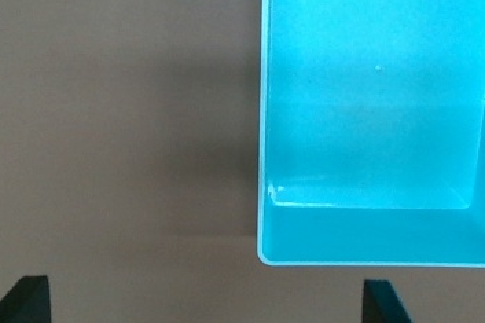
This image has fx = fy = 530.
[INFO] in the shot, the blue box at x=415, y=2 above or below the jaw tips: above
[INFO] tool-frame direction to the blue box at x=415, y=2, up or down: up
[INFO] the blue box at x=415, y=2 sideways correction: right 7.0 inches
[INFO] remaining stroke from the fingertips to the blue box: 14.3 inches
